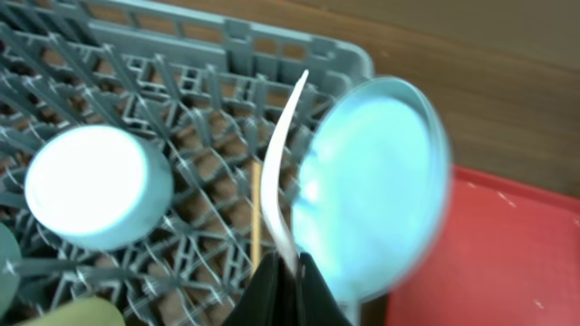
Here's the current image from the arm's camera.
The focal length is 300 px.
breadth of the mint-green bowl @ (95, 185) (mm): 116
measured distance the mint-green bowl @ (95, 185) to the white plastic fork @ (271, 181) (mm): 214
